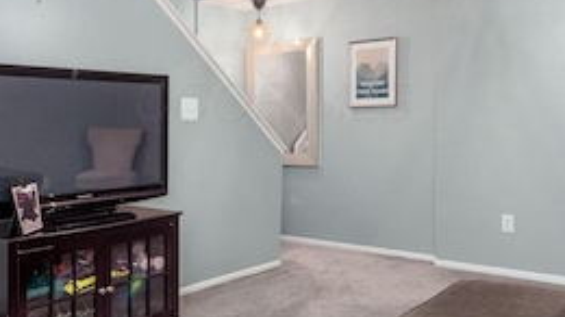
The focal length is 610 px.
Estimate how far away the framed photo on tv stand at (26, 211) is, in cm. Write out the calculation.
Opposite edges: (23, 183), (30, 234)
Physical size ≈ 21.3 cm
Size in the image = √((30 - 23)² + (234 - 183)²) = 51 px
Distance from the camera = focal length · physical size / size in the image = 610 · 21.3 / 51 = 254.8 cm
